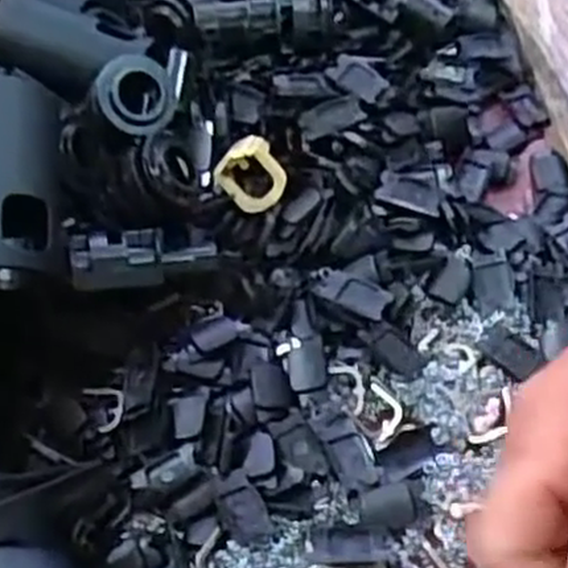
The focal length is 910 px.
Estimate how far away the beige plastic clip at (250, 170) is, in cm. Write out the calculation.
Opposite edges: (226, 151), (281, 202)
True size ≈ 2.8 cm
Size in the image = sqrt((281 - 226)^2 + (202 - 151)^2) = 75 px
Distance from the camera = focal length * true size / size in the image = 910 * 2.8 / 75 = 34.0 cm
